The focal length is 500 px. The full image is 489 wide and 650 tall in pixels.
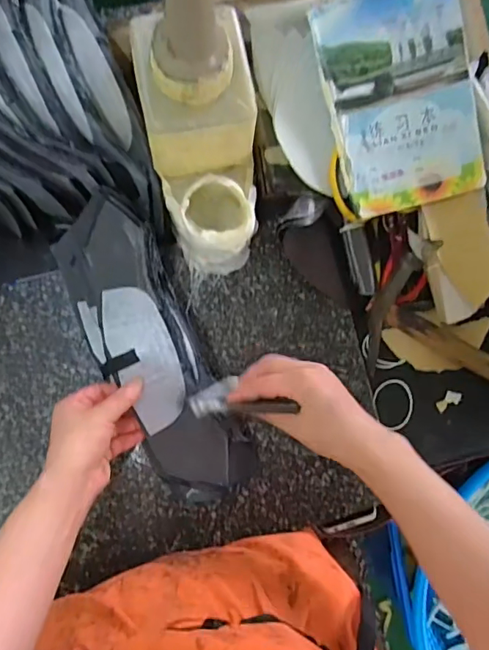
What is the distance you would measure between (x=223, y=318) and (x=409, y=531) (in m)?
0.286

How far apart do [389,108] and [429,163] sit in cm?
6.8

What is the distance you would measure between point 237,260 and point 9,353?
0.265 meters

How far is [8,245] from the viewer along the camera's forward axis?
1.799 feet

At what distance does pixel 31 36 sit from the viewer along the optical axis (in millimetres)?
459

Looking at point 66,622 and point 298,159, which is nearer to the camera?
point 66,622

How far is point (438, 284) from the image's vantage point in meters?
0.560

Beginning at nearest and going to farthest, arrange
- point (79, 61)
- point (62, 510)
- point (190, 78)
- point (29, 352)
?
1. point (62, 510)
2. point (190, 78)
3. point (79, 61)
4. point (29, 352)

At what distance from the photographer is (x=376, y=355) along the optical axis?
56.3cm

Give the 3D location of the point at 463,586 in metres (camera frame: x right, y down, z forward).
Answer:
(0.160, 0.192, 0.352)

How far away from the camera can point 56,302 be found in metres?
0.538

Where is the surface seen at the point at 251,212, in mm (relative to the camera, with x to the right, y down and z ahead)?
(7, -114, 518)

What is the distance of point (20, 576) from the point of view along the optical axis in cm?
33.5

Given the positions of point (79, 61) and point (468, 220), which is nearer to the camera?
point (79, 61)

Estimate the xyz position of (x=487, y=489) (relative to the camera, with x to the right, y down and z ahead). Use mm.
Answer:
(396, 269, 798)

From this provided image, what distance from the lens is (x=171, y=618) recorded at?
36.3 centimetres

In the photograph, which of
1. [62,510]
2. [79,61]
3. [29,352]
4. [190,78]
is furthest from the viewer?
[29,352]

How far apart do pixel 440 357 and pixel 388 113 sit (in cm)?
26.9

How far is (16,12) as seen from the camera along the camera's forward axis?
0.444 metres

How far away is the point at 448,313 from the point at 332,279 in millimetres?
136

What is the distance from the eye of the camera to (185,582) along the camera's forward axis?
400mm

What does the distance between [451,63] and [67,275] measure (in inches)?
17.42

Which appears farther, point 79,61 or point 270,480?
point 270,480
